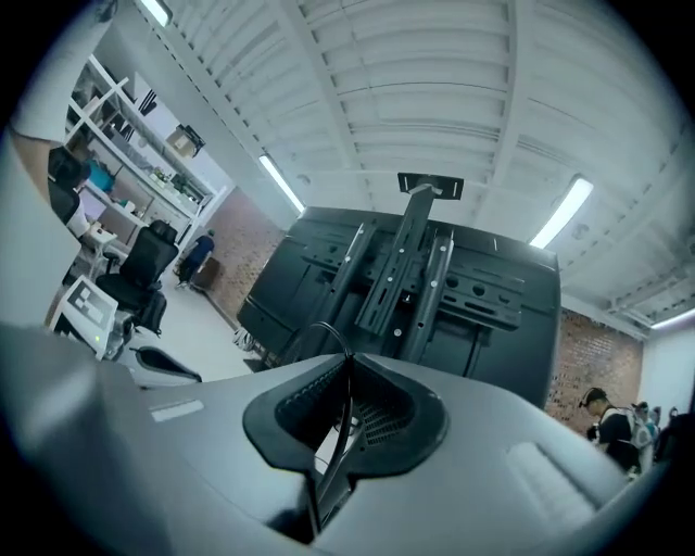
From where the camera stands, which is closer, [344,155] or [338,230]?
[338,230]

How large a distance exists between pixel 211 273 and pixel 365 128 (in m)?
4.820

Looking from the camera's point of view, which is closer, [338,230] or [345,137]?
[338,230]

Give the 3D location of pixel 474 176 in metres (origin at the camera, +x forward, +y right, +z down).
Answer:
(1.251, 1.238, -0.984)

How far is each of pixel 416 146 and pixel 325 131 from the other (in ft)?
3.311

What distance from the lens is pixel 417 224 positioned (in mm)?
453

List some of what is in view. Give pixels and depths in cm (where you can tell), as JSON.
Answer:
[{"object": "mount bracket", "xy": [408, 272], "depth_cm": 40.4}, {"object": "thin black cable", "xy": [344, 427]}]

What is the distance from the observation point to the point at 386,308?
379 mm

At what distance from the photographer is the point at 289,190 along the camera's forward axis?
2.144 m

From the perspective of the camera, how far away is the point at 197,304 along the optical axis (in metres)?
2.841

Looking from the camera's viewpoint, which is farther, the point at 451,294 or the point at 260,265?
the point at 260,265

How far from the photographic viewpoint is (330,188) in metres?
2.098

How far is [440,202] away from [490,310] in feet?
6.344

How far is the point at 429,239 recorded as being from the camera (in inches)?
19.67

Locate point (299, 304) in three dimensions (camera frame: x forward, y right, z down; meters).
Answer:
(0.576, -0.182, 0.107)

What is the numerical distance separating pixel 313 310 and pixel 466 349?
46.3cm

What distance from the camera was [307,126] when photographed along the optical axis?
4.848 feet

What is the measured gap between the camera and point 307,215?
82.1 cm
